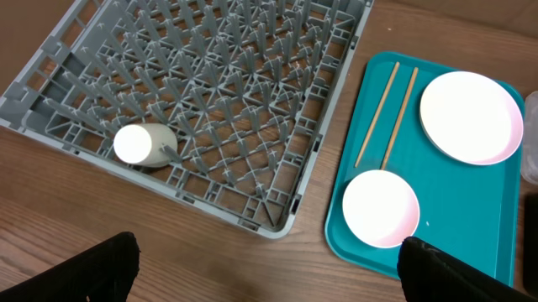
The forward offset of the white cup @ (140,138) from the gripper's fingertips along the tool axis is 29 centimetres.
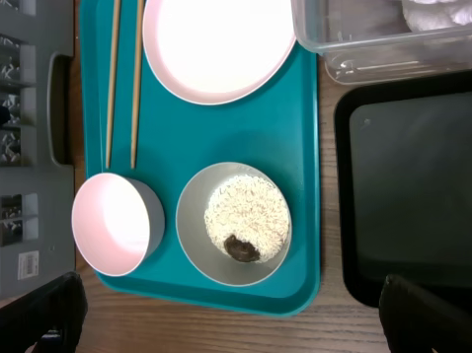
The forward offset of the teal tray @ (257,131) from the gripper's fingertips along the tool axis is 26 centimetres.
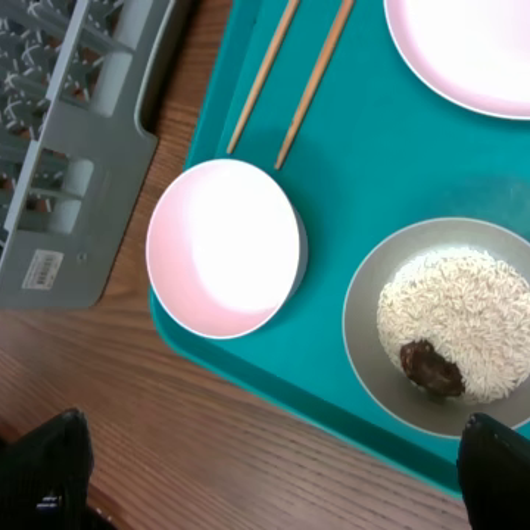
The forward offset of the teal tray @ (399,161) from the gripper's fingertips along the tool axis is 24 centimetres.
